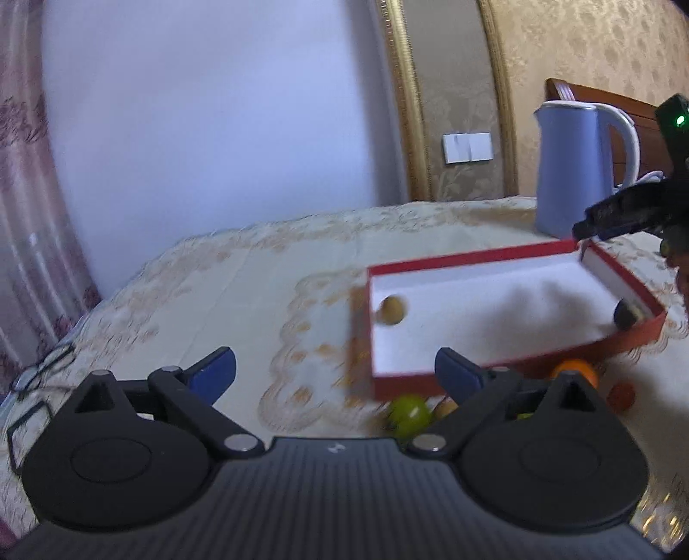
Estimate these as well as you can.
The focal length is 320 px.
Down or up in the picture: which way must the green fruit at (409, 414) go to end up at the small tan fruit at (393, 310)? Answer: Up.
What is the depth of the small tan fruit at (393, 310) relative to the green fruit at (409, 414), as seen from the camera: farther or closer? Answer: Farther.
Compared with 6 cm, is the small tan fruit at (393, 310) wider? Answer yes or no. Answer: No.
